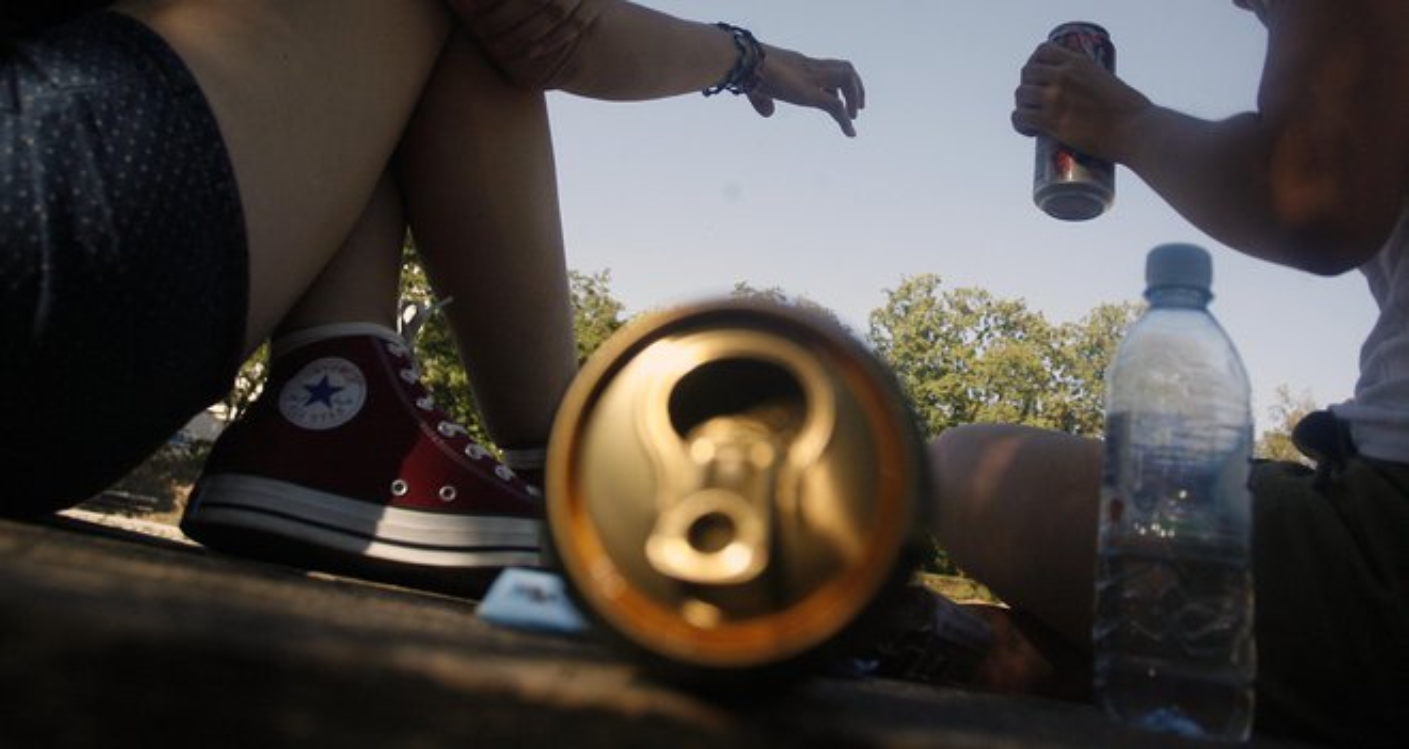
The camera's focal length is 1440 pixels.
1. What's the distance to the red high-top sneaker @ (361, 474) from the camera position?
Approx. 88.6 cm
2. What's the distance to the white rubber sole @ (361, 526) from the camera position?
Approx. 87.7 cm
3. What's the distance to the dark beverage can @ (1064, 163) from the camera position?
Approx. 113.2 cm
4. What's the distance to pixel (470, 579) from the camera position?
Approx. 88.9 cm
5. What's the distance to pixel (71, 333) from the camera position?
Approx. 70.0 cm
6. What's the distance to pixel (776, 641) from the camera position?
Approx. 54.7 cm
